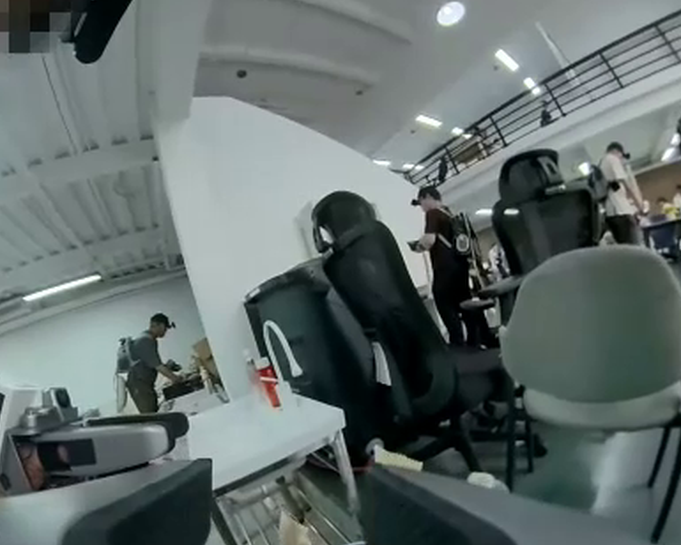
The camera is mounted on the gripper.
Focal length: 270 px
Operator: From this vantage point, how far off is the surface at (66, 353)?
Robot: 2.63 metres
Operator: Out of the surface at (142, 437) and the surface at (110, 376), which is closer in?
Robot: the surface at (142, 437)
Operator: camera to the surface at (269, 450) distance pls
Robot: 0.58 metres
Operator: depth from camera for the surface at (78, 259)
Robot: 2.58 metres
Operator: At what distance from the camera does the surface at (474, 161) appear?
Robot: 5.34 metres
